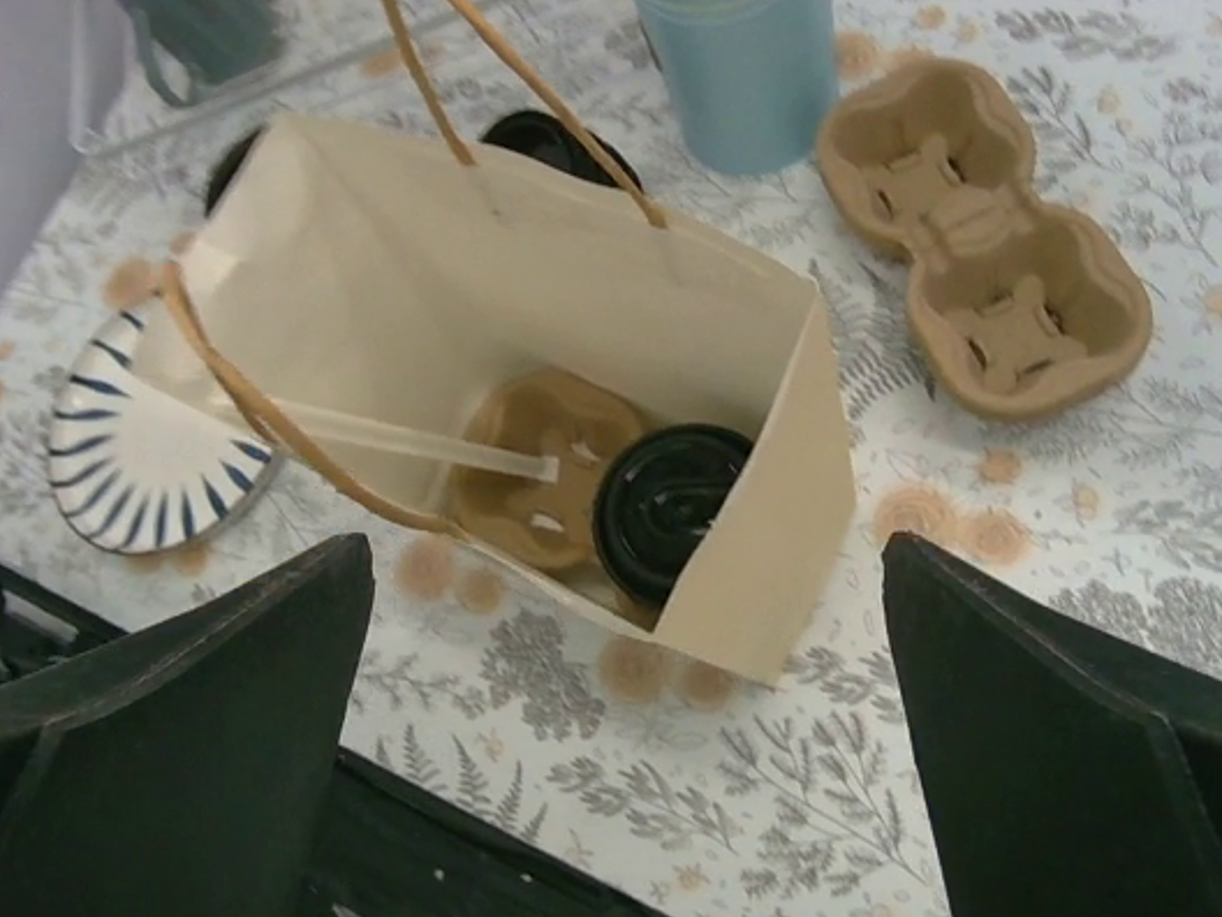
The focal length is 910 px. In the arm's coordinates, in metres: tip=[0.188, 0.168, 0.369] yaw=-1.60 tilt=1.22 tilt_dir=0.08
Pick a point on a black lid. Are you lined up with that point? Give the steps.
Black lid: at (665, 489)
Spot straight below the gripper: (817, 694)
Error right in the image ≈ -0.051 m
Error up in the image ≈ 0.082 m
Image right, in the arm's axes = (cos(yaw), sin(yaw)) = (cos(-1.60), sin(-1.60)) = (-0.029, -1.000)
Image up, in the arm's axes = (-sin(yaw), cos(yaw)) = (1.000, -0.029)
Move = error right * image right + error up * image up = -0.051 * (-0.029, -1.000) + 0.082 * (1.000, -0.029) = (0.083, 0.049) m
New position = tip + move = (0.188, 0.168) + (0.083, 0.049) = (0.271, 0.217) m
Distance to move = sqrt(0.083^2 + 0.049^2) = 0.096 m
Lined up (within 0.02 m)? 0.096 >= 0.02, so no
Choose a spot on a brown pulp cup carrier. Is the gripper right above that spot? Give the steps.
Brown pulp cup carrier: at (1031, 313)
Spot straight below the gripper: (817, 694)
Error right in the image ≈ 0.128 m
Error up in the image ≈ 0.196 m
Image right, in the arm's axes = (cos(yaw), sin(yaw)) = (cos(-1.60), sin(-1.60)) = (-0.029, -1.000)
Image up, in the arm's axes = (-sin(yaw), cos(yaw)) = (1.000, -0.029)
Move = error right * image right + error up * image up = 0.128 * (-0.029, -1.000) + 0.196 * (1.000, -0.029) = (0.192, -0.134) m
New position = tip + move = (0.188, 0.168) + (0.192, -0.134) = (0.380, 0.034) m
Distance to move = sqrt(0.192^2 + (-0.134)^2) = 0.234 m
Lined up (within 0.02 m)? 0.234 >= 0.02, so no
